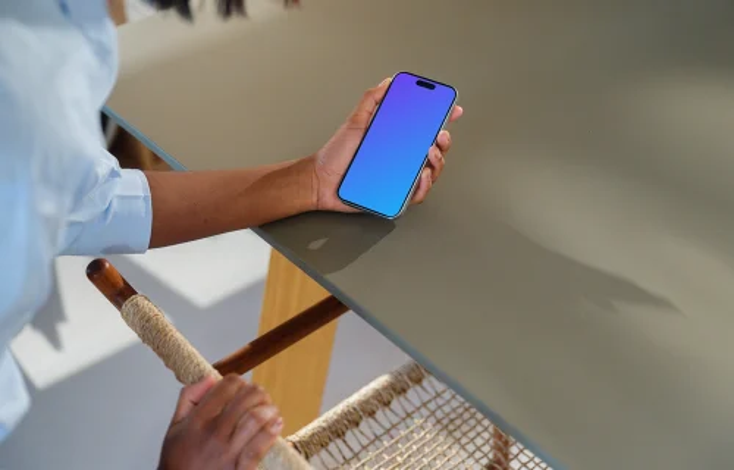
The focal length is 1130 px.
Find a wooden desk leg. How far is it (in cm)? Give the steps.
Pixel: (301, 357)
Opposite edges: (281, 254), (300, 428)
Apparent size = √((300 − 281)² + (428 − 254)²) = 175 px
Actual size ≈ 23.7 cm
Distance = focal length × actual size ÷ apparent size = 1130 × 23.7 ÷ 175 = 153.0 cm
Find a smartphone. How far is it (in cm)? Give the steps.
Pixel: (397, 146)
Opposite edges: (363, 209), (430, 80)
Apparent size = √((430 − 363)² + (209 − 80)²) = 145 px
Actual size ≈ 14.2 cm
Distance = focal length × actual size ÷ apparent size = 1130 × 14.2 ÷ 145 = 110.7 cm
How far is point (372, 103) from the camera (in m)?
1.127
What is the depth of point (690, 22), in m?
1.325
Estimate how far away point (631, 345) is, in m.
0.977
